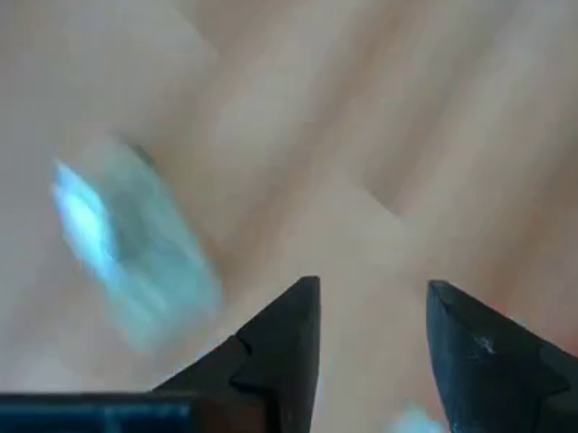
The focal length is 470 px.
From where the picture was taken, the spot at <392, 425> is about 207 millimetres away.
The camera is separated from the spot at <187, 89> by 168 millimetres.
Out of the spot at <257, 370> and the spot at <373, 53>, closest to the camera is the spot at <257, 370>.
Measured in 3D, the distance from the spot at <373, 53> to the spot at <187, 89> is 77 millimetres.
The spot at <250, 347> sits 72 millimetres from the camera.
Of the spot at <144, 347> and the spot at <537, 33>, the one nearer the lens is the spot at <144, 347>.
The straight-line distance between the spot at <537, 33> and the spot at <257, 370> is 229 millimetres.
